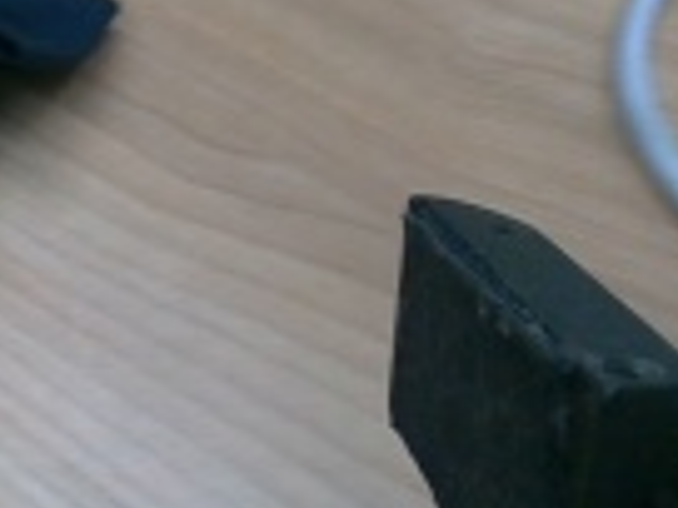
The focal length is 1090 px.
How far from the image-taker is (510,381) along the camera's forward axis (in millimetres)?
82

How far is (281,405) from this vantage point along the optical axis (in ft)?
0.564

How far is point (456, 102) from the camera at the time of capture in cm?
21.6

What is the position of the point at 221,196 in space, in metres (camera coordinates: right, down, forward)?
(-0.022, -0.011, 0.199)

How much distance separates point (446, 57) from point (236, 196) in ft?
0.180

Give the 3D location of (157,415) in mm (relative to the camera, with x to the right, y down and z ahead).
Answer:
(-29, 25, 169)

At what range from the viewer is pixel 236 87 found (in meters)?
0.218

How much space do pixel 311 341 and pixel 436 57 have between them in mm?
74

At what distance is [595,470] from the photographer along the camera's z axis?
76 millimetres

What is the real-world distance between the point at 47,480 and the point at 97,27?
0.098m

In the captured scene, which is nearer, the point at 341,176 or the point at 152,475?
the point at 152,475

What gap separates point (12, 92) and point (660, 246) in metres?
0.124

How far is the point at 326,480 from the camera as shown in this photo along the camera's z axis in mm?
164

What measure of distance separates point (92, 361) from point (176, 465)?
0.024 m

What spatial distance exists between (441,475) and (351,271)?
0.096 m

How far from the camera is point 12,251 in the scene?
18.9 cm

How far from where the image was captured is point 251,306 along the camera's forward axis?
0.603 ft

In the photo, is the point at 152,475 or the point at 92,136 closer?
the point at 152,475

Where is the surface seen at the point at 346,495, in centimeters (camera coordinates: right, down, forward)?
(0.0, 3.5, 16.3)

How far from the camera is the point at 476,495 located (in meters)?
0.089
